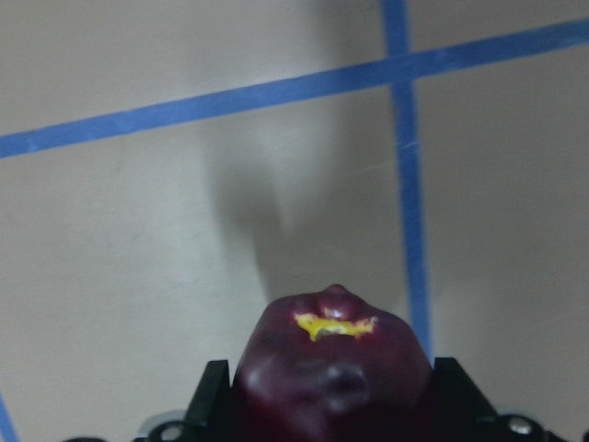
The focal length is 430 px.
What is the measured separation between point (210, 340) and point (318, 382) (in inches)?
4.11

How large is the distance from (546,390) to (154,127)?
236 millimetres

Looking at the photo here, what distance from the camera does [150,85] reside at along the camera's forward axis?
0.613 ft

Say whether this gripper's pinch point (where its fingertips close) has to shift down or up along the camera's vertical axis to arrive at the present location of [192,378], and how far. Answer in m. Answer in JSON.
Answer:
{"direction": "down", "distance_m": 0.026}

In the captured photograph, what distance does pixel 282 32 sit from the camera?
0.178 meters

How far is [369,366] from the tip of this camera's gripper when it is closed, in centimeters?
2.8

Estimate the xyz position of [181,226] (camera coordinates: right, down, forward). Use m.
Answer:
(-0.055, 0.002, 0.205)

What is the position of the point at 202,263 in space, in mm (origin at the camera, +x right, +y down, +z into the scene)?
(-47, 20, 210)

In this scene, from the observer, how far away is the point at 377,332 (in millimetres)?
150

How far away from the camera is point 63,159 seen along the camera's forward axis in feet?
0.652

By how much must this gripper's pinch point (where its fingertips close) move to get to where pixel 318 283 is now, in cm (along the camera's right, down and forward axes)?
(-0.2, -2.8, 5.0)

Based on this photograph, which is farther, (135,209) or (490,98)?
(135,209)

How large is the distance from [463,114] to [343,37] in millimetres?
61

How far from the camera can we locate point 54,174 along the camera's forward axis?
20.1cm

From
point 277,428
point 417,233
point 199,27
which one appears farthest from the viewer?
point 417,233

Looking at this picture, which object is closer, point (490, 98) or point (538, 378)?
point (490, 98)

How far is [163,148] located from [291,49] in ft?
0.237

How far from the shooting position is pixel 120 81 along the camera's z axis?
0.613 feet

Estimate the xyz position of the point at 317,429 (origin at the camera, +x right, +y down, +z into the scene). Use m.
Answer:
(0.006, 0.061, 0.126)

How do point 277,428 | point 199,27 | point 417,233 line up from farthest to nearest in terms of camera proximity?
point 417,233 > point 199,27 > point 277,428

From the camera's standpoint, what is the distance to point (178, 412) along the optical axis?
0.235 meters

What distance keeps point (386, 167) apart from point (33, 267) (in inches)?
7.16

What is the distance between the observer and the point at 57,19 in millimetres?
181

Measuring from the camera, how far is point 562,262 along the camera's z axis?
20.1 cm

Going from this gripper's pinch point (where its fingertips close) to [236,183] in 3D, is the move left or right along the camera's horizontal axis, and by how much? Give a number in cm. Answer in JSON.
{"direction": "left", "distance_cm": 4.0}

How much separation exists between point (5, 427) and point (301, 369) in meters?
0.220
